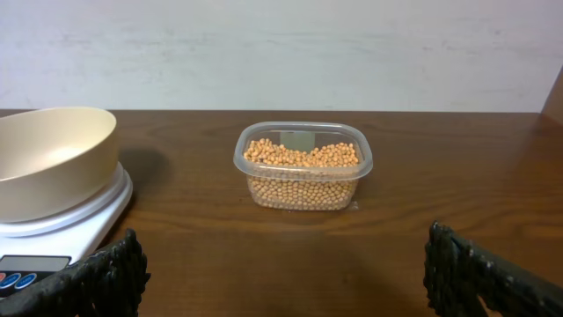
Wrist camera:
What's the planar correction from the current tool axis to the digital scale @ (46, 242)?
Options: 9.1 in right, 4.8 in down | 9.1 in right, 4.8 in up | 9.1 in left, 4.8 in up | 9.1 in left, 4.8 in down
9.1 in left, 4.8 in down
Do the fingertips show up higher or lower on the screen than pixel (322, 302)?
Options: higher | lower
higher
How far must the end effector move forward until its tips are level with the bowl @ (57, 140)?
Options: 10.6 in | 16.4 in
10.6 in
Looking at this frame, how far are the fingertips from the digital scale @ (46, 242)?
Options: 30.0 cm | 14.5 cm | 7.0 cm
30.0 cm
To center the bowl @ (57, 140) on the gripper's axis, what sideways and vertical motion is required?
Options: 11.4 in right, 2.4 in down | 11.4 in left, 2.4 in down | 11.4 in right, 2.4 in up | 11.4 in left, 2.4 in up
11.4 in left, 2.4 in down
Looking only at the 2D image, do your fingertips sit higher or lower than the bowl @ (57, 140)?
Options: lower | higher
lower
